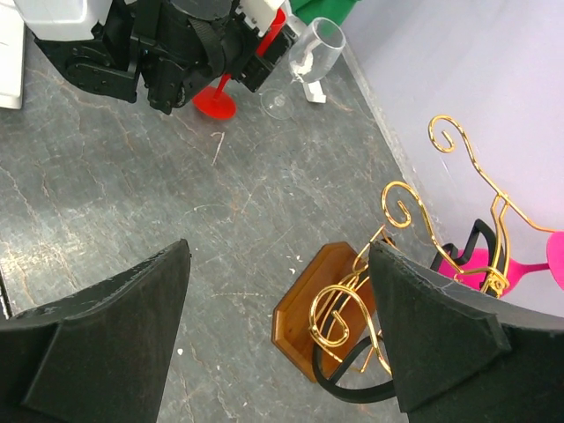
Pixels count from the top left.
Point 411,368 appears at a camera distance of 0.100 m.
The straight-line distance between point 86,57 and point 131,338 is 0.285 m.
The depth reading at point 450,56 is 0.611 m.
